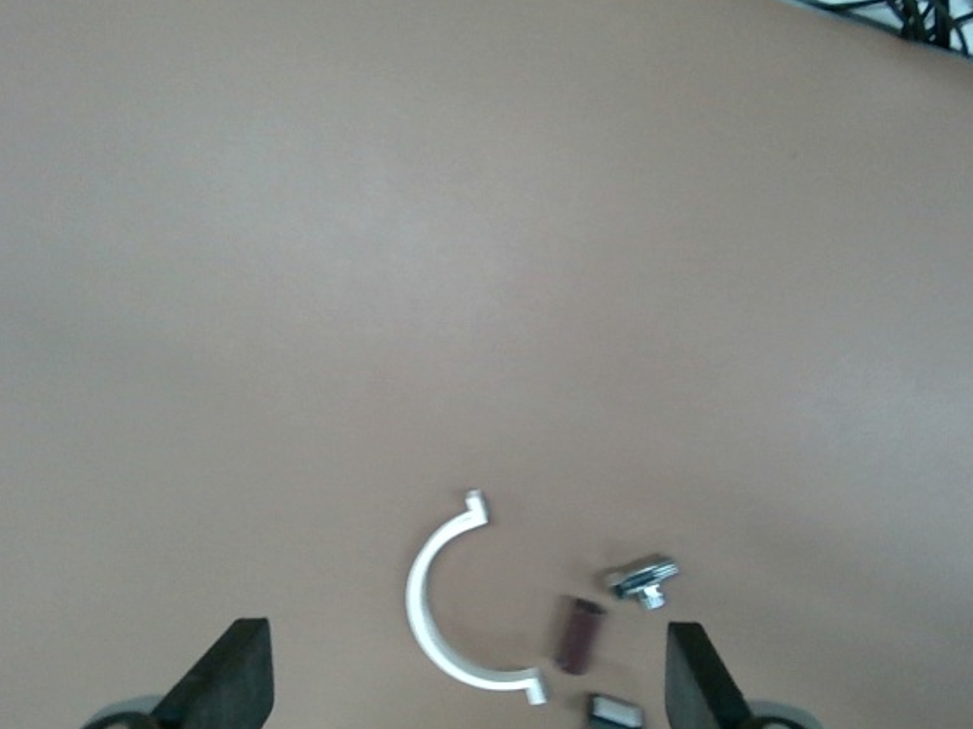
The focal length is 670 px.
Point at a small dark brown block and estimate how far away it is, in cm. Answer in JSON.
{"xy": [577, 629], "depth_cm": 59.3}
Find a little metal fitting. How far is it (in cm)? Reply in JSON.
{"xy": [644, 582], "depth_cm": 58.9}
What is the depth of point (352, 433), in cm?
61.5
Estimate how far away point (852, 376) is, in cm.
58.0
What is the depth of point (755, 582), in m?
0.600
